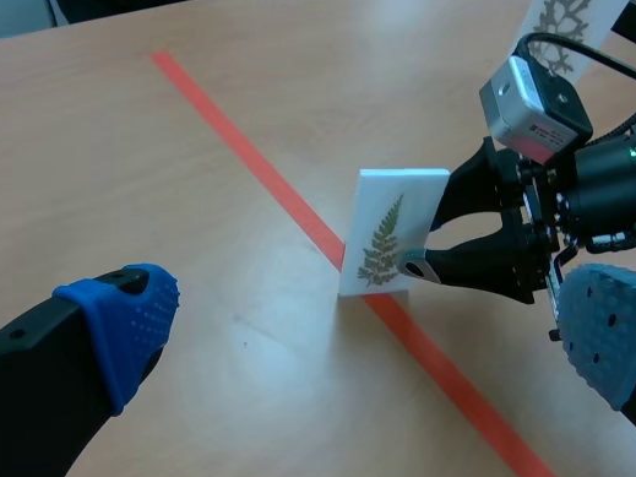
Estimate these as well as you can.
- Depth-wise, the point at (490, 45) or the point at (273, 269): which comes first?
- Looks like the point at (273, 269).
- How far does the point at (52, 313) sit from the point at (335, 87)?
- Roughly 46.5 centimetres.
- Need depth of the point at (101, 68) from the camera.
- Approximately 49.5 centimetres.
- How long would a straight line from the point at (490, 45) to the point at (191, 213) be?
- Just about 43.6 centimetres.
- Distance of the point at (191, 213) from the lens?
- It's 38.7 centimetres away.
